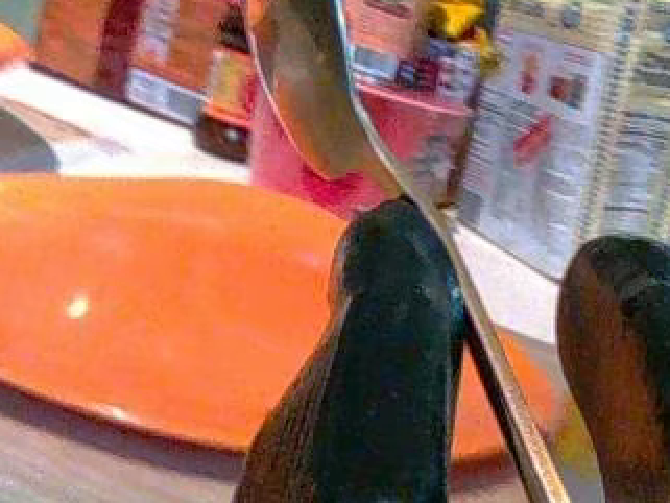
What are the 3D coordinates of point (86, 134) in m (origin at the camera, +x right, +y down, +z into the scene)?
(-0.141, -0.068, 0.504)

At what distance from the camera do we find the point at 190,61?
0.59 m

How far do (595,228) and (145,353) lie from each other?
0.30 m

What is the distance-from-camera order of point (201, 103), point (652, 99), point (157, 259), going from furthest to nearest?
point (201, 103)
point (652, 99)
point (157, 259)

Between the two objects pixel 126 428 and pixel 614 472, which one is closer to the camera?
pixel 614 472

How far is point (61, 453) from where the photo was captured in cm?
20.0

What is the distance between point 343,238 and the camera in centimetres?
10.3

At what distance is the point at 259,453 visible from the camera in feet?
0.23

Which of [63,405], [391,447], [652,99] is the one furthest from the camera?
[652,99]

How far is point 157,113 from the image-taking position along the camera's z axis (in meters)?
0.61

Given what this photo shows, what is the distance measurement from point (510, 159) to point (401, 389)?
1.505 feet

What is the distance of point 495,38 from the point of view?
0.53m

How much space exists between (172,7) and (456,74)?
20.2cm

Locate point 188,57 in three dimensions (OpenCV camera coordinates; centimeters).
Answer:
(-9.9, -13.5, 59.3)

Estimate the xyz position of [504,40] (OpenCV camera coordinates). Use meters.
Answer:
(0.107, -0.134, 0.519)

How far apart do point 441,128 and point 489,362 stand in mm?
363

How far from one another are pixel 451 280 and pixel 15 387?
0.452 ft

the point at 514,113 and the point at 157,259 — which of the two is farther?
the point at 514,113

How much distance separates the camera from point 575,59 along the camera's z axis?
456 millimetres

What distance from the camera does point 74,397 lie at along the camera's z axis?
0.655ft

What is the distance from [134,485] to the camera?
196 mm

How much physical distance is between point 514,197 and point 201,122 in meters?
0.21

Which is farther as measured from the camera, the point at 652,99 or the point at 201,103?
the point at 201,103
